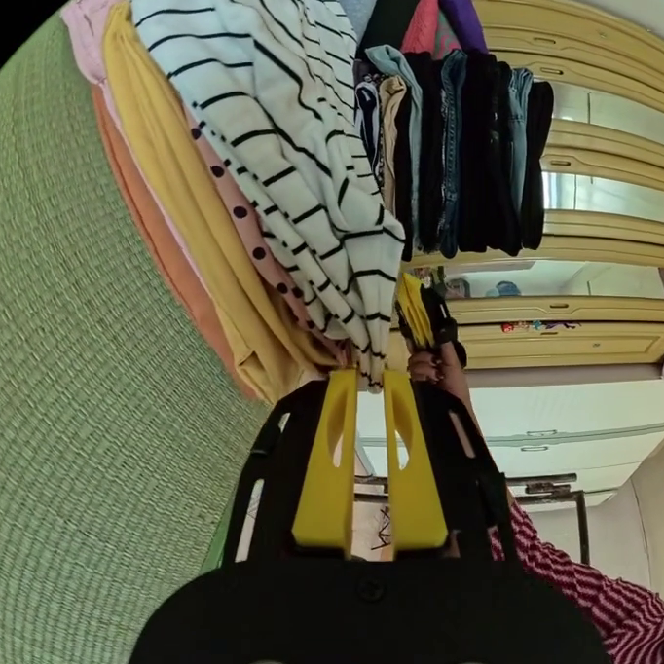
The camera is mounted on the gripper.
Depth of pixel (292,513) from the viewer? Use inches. 2.4 in
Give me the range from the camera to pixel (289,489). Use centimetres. 6.7 cm
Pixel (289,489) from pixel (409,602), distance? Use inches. 1.7 in
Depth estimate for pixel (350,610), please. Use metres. 0.034 m
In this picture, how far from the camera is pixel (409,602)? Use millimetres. 34 mm
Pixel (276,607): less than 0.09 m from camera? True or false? True
